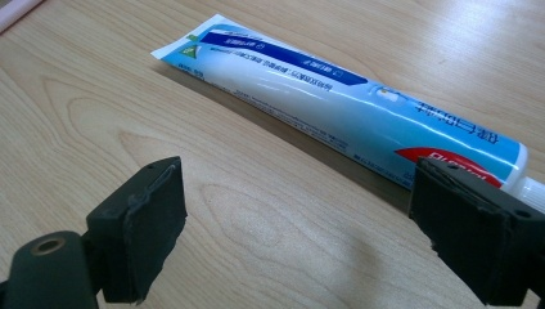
est. distance the tube at [333, 102] to the spot at [244, 81] (centimeters) = 4.9
the spot at [374, 128] depth value (centimeters) = 12.1
the tube at [333, 102] z distance from camera (centimeters) = 12.8
Euclidean the spot at [534, 139]–the spot at [361, 94] (centimeters) = 11.3
depth to the spot at [211, 280] (centimeters) = 11.3
the spot at [534, 139] z-depth (centimeters) = 15.6
the spot at [361, 94] distance from viewpoint (centimeters) = 12.6
the spot at [528, 207] camera range (centimeters) = 6.1
